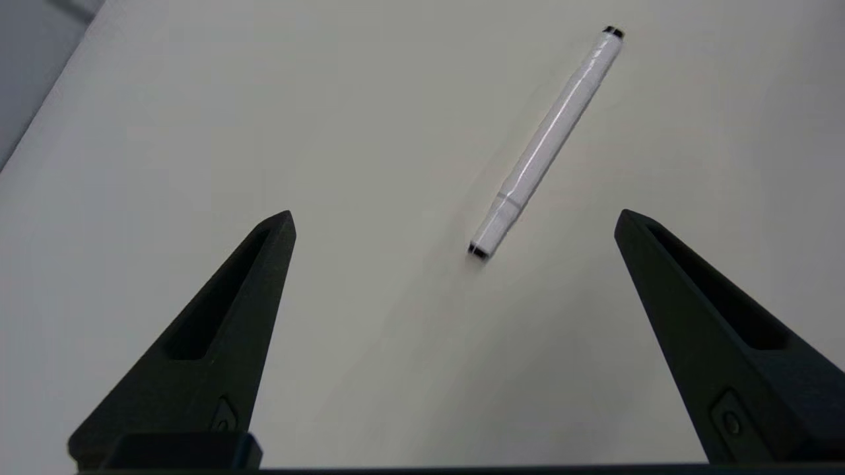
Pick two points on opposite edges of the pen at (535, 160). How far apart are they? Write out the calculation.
Physical size ≈ 15.3 cm
Endpoints: (476, 255), (617, 29)
Size in the image = √((617 - 476)² + (255 - 29)²) = 266 px
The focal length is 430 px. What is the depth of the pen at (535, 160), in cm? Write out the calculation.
Distance = focal length × physical size / size in the image = 430 × 15.3 / 266 = 24.7 cm
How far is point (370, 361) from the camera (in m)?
0.264
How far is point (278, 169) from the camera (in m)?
0.285
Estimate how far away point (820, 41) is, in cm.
23.4
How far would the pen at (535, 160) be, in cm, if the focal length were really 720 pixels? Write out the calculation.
Distance = focal length × physical size / size in the image = 720 × 15.3 / 266 = 41.4 cm
